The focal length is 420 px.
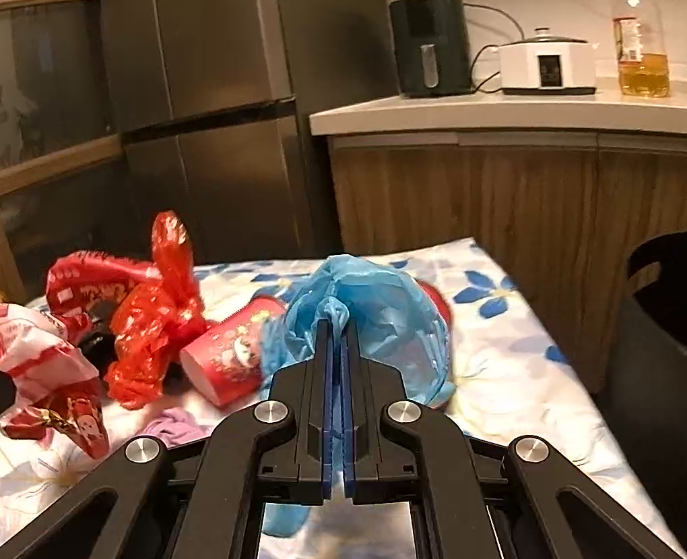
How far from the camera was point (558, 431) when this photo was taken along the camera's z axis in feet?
0.786

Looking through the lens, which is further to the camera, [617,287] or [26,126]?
[26,126]

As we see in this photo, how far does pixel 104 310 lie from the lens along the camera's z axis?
308 mm

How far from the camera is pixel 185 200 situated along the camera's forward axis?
110.0 centimetres

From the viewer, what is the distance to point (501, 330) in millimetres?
364

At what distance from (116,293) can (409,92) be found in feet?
3.256

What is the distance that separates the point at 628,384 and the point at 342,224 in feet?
2.842

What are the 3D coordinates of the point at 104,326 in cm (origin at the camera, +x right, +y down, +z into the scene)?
(-18.7, 4.1, 28.3)

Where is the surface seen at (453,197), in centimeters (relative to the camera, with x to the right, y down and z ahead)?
(24.0, -17.5, 85.7)

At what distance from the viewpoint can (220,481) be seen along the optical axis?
2.56 inches

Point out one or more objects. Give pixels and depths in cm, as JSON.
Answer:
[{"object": "blue disposable glove", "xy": [373, 315], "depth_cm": 13.2}, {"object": "fridge", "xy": [219, 25], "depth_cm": 77.6}, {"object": "counter", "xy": [541, 112], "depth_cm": 66.6}, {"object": "crumpled red bag", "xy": [159, 321], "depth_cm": 27.3}]

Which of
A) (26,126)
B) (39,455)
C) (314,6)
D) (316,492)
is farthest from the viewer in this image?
(26,126)

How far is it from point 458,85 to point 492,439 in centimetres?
102.7

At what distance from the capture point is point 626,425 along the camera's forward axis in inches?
8.97

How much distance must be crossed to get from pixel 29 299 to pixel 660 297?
1.501m

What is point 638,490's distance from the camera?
6.96 inches

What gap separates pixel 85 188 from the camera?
1162mm

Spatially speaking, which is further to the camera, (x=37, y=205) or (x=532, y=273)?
(x=37, y=205)
